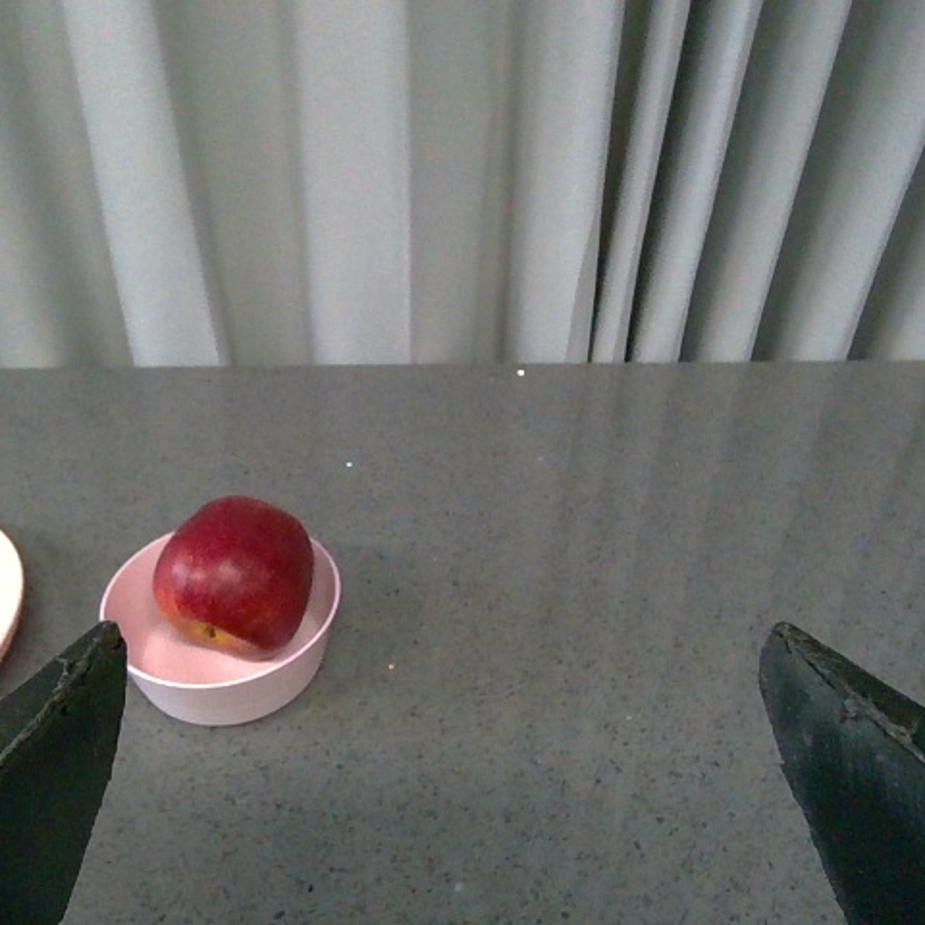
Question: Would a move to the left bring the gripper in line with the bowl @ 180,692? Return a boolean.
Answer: True

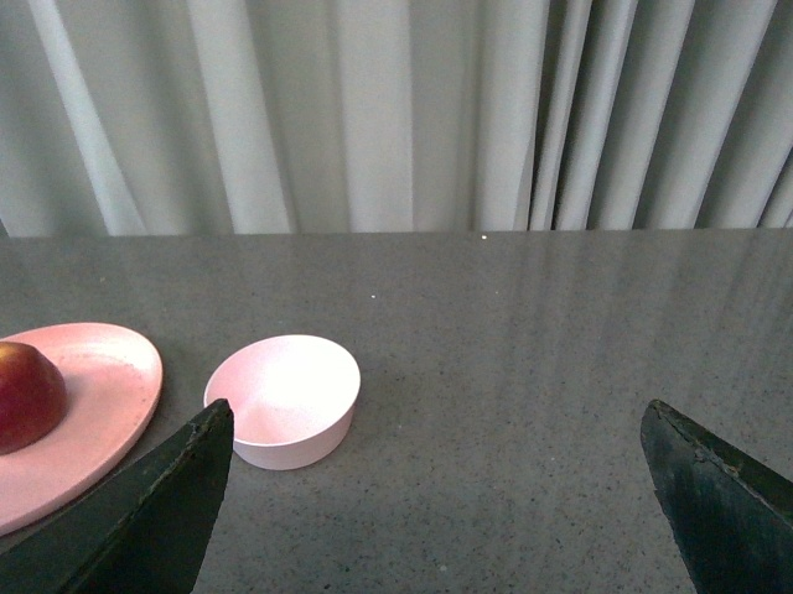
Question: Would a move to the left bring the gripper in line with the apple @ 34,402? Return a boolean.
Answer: True

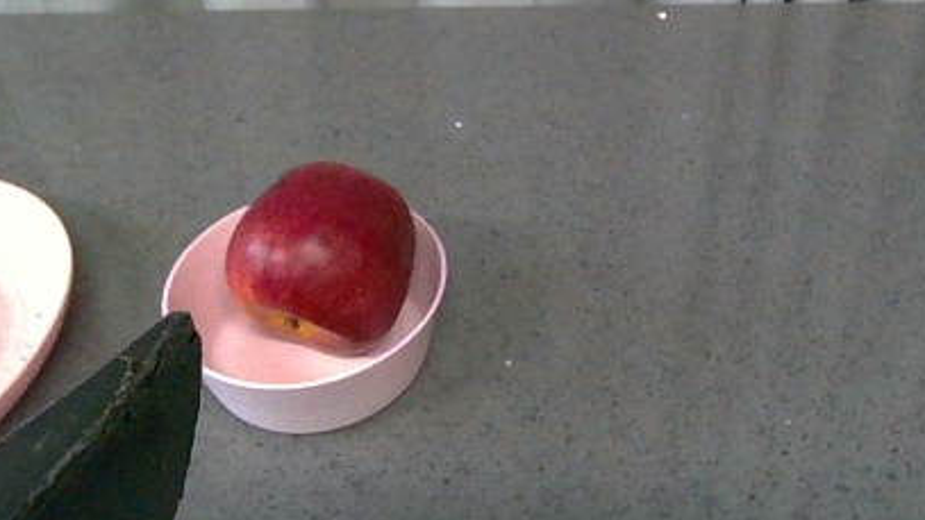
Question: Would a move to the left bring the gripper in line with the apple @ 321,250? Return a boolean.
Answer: True

